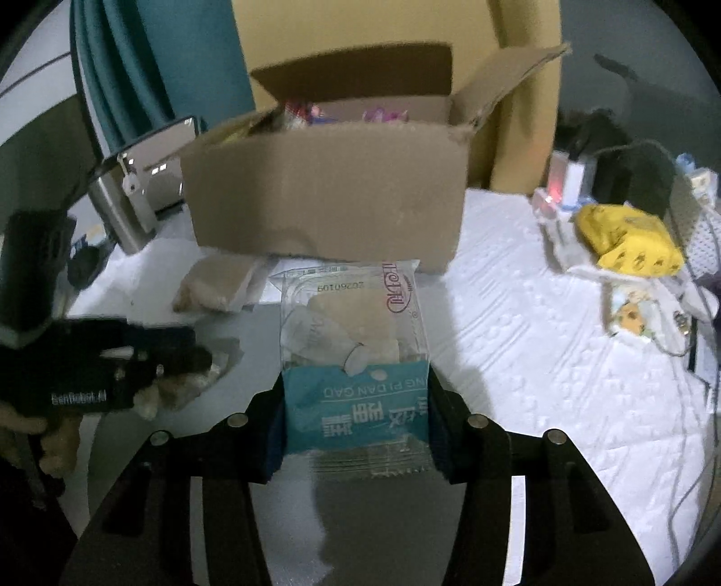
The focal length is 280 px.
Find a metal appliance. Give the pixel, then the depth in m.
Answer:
(135, 199), 0.304 m

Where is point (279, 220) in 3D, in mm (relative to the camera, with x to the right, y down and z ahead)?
(-66, -65, 227)

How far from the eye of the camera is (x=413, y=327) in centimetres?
11.2

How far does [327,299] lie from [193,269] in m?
0.20

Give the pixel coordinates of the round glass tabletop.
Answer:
(253, 325)

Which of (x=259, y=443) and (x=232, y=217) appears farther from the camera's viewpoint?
(x=232, y=217)

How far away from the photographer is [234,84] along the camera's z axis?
361 millimetres

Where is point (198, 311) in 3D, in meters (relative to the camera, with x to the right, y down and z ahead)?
(-0.151, 0.015, 0.237)

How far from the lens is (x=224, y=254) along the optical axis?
26.8cm

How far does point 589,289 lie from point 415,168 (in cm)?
19.7

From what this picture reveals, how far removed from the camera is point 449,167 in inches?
6.66

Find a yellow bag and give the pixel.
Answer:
(631,244)

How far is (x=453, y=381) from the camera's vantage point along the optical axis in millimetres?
165

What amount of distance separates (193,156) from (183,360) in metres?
0.19

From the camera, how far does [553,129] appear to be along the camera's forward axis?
9.02 inches

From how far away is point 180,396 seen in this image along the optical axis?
0.16 metres

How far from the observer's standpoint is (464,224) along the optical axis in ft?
0.95

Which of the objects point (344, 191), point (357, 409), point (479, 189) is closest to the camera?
point (357, 409)

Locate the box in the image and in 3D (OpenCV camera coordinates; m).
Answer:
[325,189], at (-0.024, -0.080, 0.201)

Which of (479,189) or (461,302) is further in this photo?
(479,189)

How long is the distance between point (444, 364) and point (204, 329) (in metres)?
0.20
